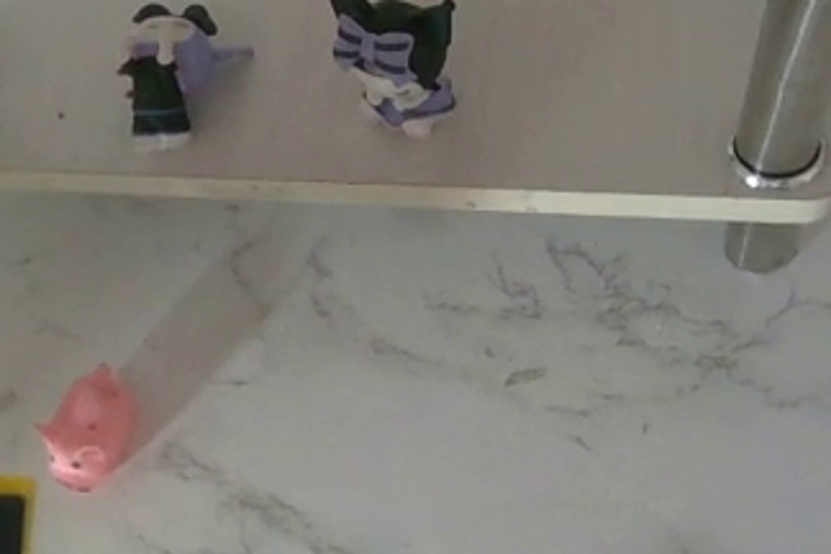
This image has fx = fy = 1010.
Input: If the pink pig were nudged toward the picture's centre line, which way would it travel, left or right?
Output: Right.
Input: After flipping this image so top swaps with bottom, is the pink pig on the left or right?
Output: Left.
